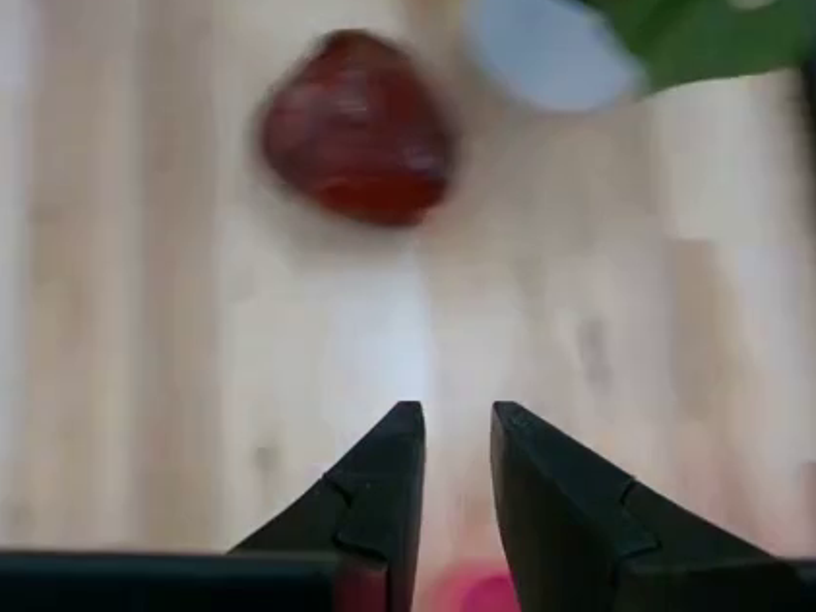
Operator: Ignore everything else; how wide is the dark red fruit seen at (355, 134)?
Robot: About 0.076 m.
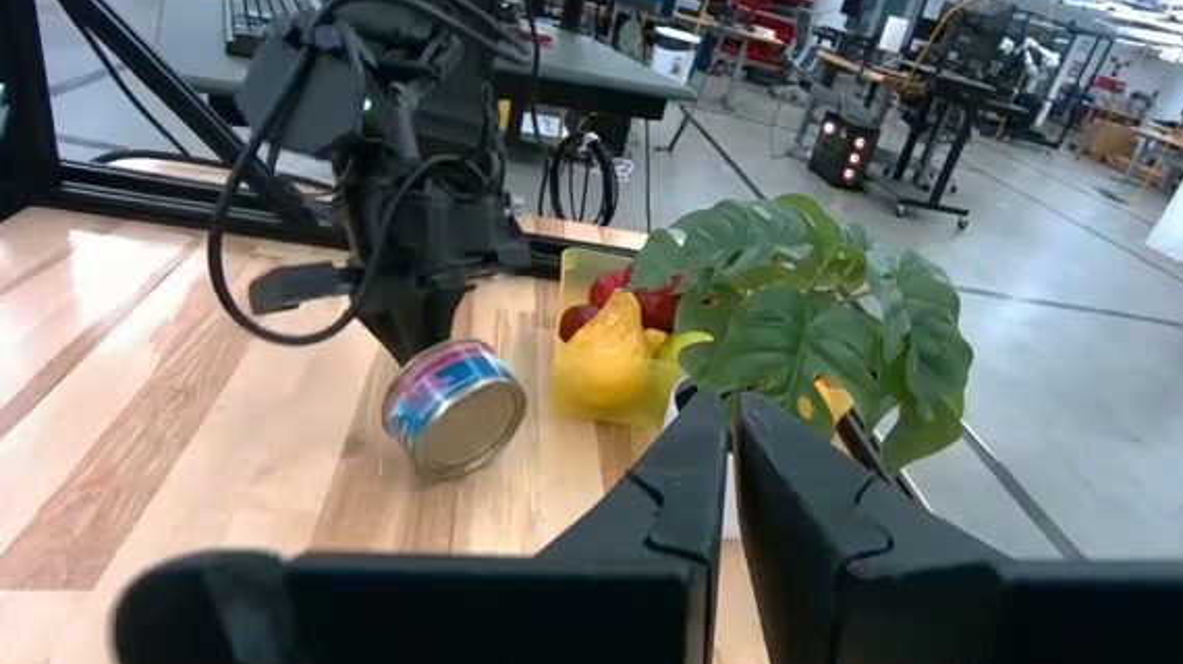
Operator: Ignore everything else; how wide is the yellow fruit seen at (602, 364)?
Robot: About 0.075 m.
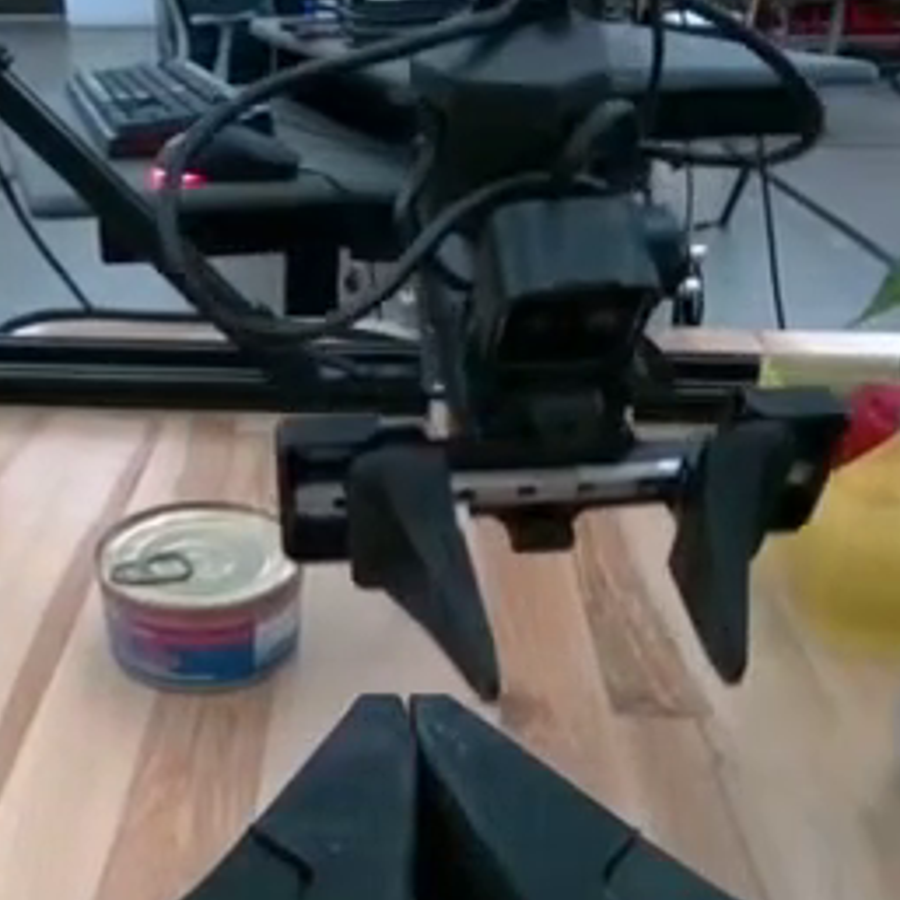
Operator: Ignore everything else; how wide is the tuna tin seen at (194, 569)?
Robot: About 0.075 m.
